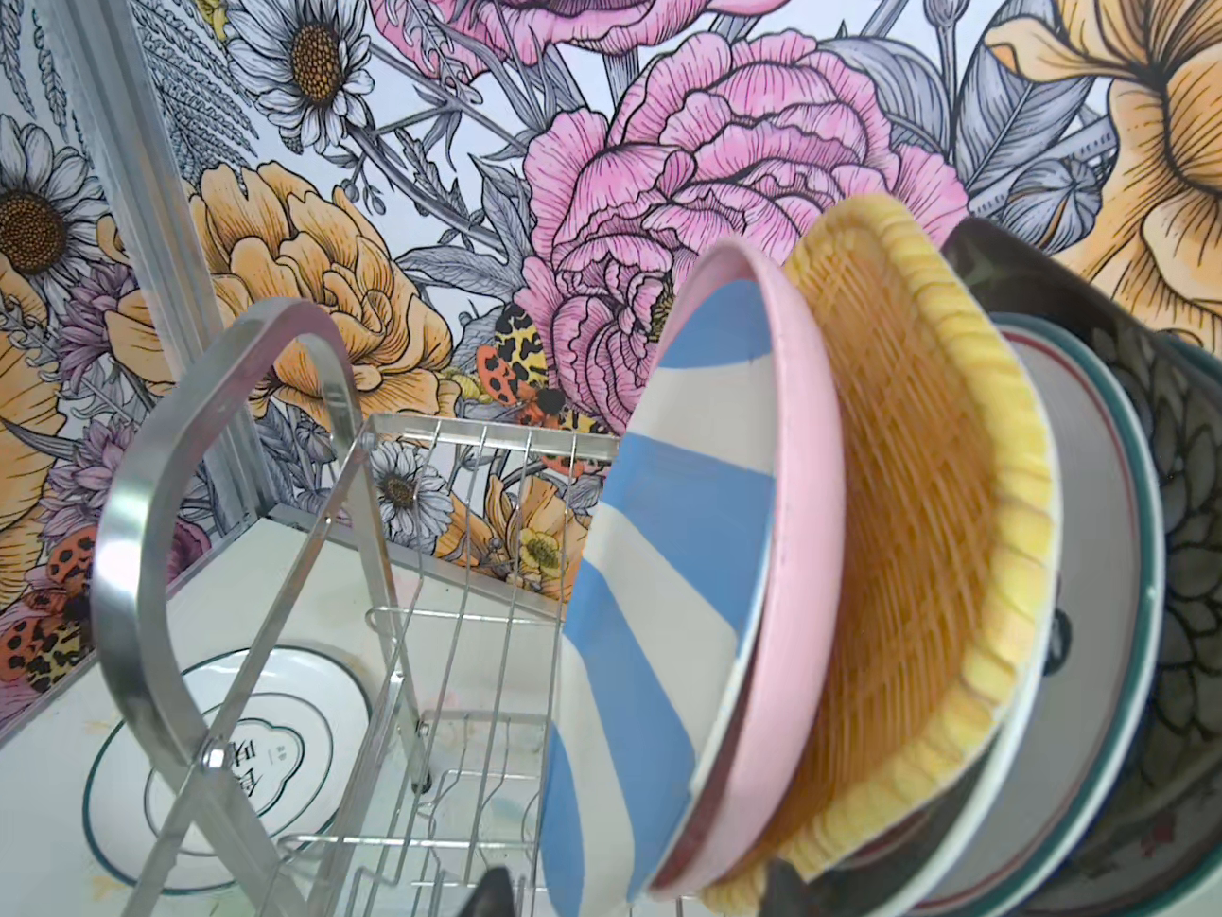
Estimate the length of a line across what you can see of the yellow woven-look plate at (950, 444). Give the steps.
Real span ~ 13.4 cm
Edges: (866, 843), (941, 258)
Apparent span = sqrt((941 - 866)**2 + (843 - 258)**2) = 590 px
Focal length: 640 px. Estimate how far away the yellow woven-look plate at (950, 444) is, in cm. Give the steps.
Distance from the camera = focal length * real span / apparent span = 640 * 13.4 / 590 = 14.5 cm
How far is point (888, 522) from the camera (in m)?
0.177
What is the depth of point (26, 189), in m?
0.470
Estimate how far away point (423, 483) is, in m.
0.681
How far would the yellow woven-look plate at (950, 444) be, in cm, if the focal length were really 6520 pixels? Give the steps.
Distance from the camera = focal length * real span / apparent span = 6520 * 13.4 / 590 = 148.1 cm
